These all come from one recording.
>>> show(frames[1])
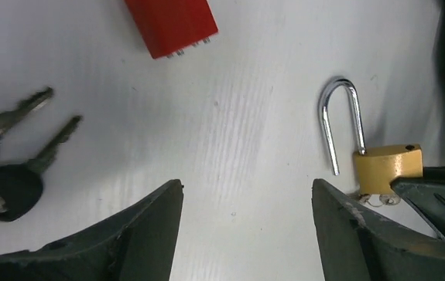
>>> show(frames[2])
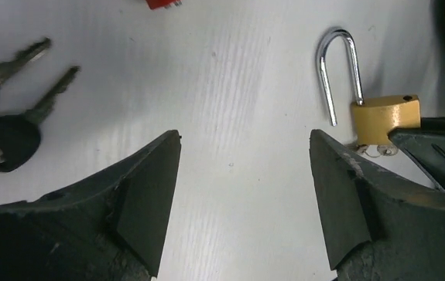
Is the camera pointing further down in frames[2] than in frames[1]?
Yes
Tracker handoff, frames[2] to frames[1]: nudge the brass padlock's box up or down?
Down
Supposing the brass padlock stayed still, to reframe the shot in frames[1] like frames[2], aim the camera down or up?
Down
